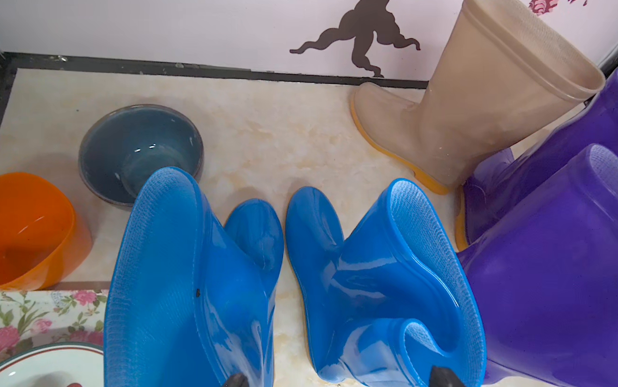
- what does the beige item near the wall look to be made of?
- Rubber or plastic
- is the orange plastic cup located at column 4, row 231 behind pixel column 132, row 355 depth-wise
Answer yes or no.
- Yes
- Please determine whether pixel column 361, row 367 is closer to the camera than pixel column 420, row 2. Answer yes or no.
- Yes
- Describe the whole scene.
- Several rubber boots in blue, beige and purple stand on a pale marbled surface. On the left are a dark blue-grey bowl, an orange container and part of a plate on a floral-patterned surface. A light wall with a dark root-like decal runs along the back.
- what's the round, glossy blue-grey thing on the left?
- A bowl
